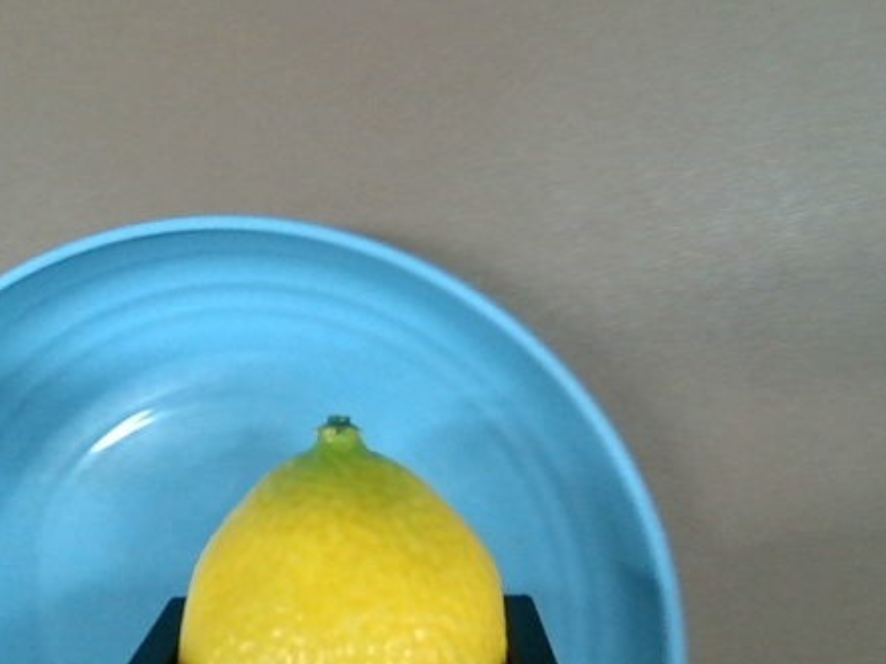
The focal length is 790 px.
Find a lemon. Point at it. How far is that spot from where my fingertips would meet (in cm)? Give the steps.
Where the fingertips would meet: pixel (351, 626), depth ≈ 16.4 cm
Lemon: pixel (342, 640), depth ≈ 11.6 cm
Forward = object depth − fingertip depth = 11.6 − 16.4 = -4.8 cm
Right of the fingertips ≈ 0.2 cm
Down from the fingertips ≈ -1.5 cm
Distance = √(forward² + right² + down²) = √((-4.8)² + 0.2² + (-1.5)²) = 5.0 cm
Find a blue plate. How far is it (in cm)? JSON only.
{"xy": [27, 488], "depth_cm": 18.6}
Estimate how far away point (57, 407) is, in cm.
18.5
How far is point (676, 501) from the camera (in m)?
0.19
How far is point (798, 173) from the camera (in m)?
0.19
